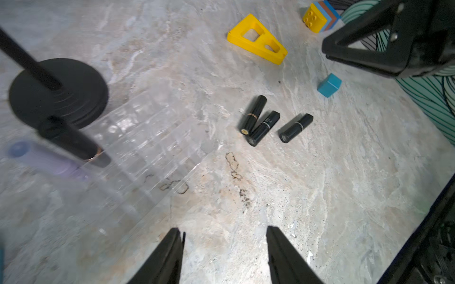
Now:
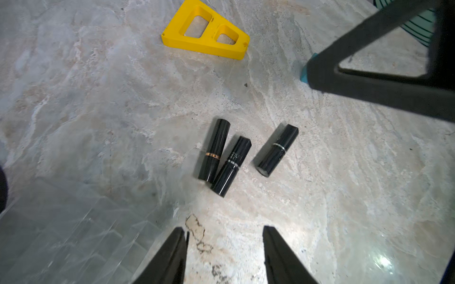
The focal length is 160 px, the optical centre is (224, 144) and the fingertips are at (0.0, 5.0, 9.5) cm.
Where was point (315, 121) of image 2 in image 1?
[324, 119]
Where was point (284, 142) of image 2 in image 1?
[302, 123]
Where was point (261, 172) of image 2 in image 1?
[283, 139]
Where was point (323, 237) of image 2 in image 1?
[320, 195]
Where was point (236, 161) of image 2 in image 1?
[269, 124]
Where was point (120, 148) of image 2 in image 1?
[188, 95]
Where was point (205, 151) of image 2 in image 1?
[245, 114]
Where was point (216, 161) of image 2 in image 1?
[255, 121]
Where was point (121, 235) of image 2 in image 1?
[181, 151]
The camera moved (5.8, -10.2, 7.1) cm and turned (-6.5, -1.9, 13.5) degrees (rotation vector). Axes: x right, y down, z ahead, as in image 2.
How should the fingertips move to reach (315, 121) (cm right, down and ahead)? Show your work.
Match in image 1: (324, 119)
Lens distortion: small
Corrected for the turn = (324, 119) rotated by (6.5, 1.9, -13.5) degrees = (324, 75)
Parallax in y = 75 − 121 = -46 px
Pixels from centre = 75 − 144 = -69 px
Depth = (focal length × move down − pixels from centre × move ahead) ÷ parallax = (160 × (-10.2) − (-69) × 7.1) ÷ (-46) = (-1632 − (-489.9)) ÷ (-46) = -1142.1 ÷ (-46) = 24.8 cm
Right of the camera ≈ 14.1 cm
Down from the camera ≈ -3.4 cm
From the fingertips = (right, down, depth) − fingertips = (14.1, -3.4, 24.8) − (0.0, 5.0, 9.5) = (14.1, -8.4, 15.3) cm
Is that point where the fingertips would close? no
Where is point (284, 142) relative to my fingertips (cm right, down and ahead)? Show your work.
Match in image 1: (302, 123)
Lens distortion: small
Corrected for the turn = (302, 123) rotated by (6.5, 1.9, -13.5) degrees = (301, 85)
Parallax in y = 85 − 142 = -57 px
Pixels from centre = 85 − 144 = -59 px
Depth = (focal length × move down − pixels from centre × move ahead) ÷ parallax = (160 × (-10.2) − (-59) × 7.1) ÷ (-57) = (-1632 − (-418.9)) ÷ (-57) = -1213.1 ÷ (-57) = 21.3 cm
Right of the camera = (x − centre x) × depth ÷ focal length = (284 − 224) × 21.3 ÷ 160 = 8.0 cm
Down from the camera = (y − centre y) × depth ÷ focal length = (142 − 144) × 21.3 ÷ 160 = -0.3 cm
From the fingertips = (right, down, depth) − fingertips = (8.0, -0.3, 21.3) − (0.0, 5.0, 9.5) = (8.0, -5.3, 11.8) cm
Is that point where the fingertips would close? no
